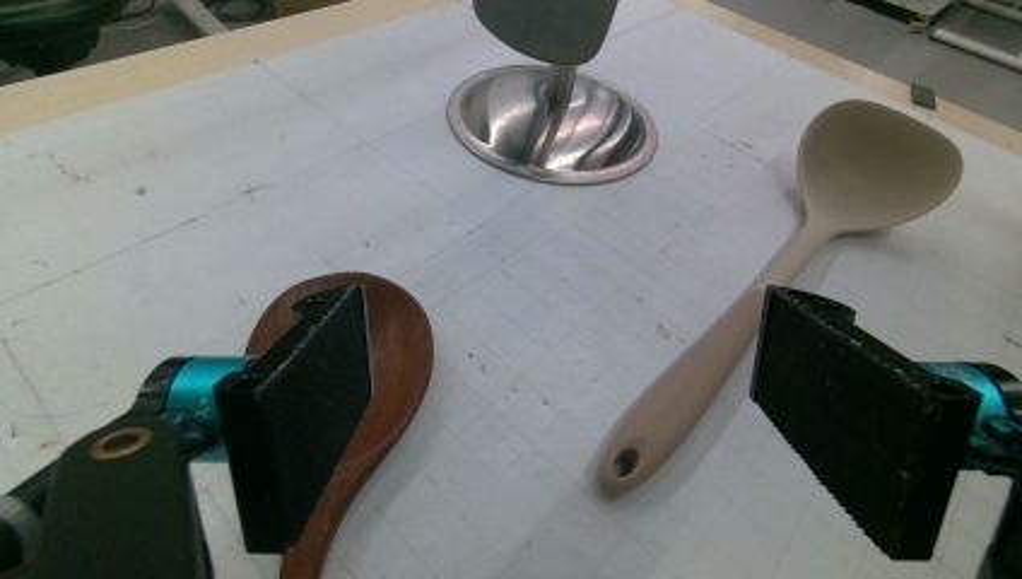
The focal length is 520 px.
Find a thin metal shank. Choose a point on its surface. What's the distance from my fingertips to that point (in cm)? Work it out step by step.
Where the fingertips would meet: pixel (558, 318), depth ≈ 11.2 cm
Thin metal shank: pixel (555, 126), depth ≈ 35.3 cm
Ahead = object depth − fingertip depth = 35.3 − 11.2 = 24.1 cm
Right of the fingertips ≈ 2.1 cm
Down from the fingertips ≈ -11.5 cm
Total distance = √(ahead² + right² + down²) = √(24.1² + 2.1² + (-11.5)²) = 26.8 cm
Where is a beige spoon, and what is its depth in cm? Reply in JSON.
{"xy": [878, 162], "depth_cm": 32.2}
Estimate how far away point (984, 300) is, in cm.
30.5
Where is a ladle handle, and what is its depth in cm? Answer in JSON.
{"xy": [659, 423], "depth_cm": 20.7}
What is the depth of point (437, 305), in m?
0.25
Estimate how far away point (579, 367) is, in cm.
23.9
